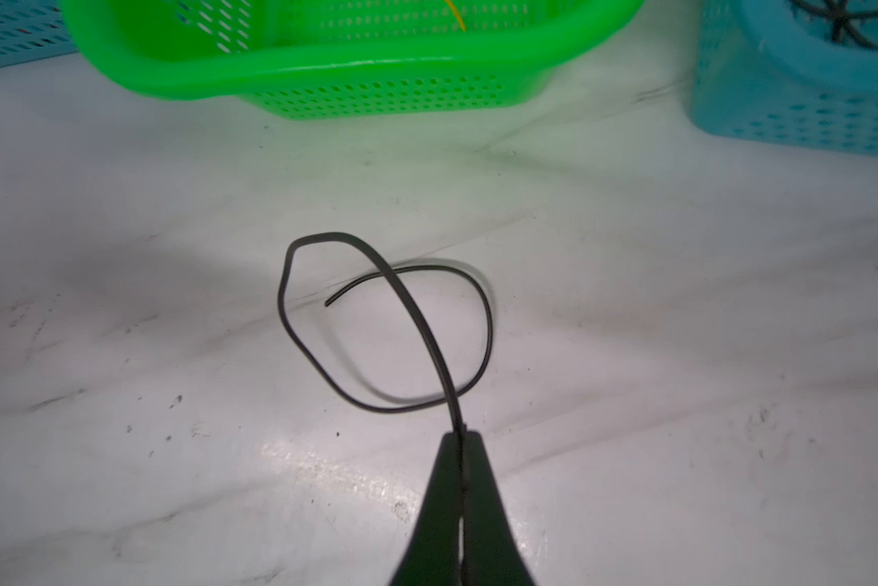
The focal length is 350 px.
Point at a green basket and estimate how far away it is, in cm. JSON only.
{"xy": [143, 10], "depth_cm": 17.2}
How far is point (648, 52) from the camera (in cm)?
22.0
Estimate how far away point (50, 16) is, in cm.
22.6
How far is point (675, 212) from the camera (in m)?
0.21
